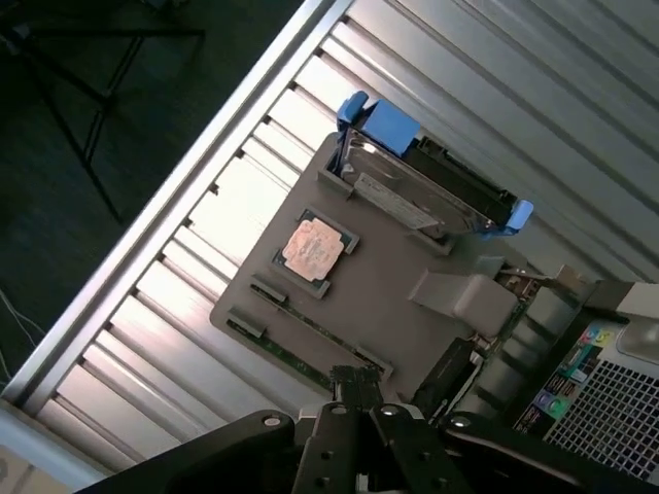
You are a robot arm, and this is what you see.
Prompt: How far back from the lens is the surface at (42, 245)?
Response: 1.209 m.

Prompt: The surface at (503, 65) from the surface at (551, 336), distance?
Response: 0.258 m.

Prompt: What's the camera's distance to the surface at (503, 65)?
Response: 0.378 m.

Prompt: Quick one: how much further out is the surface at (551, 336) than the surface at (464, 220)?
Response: 0.143 m.

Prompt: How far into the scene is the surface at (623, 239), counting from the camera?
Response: 0.378 m.

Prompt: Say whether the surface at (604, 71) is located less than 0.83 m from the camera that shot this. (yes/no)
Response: Yes.

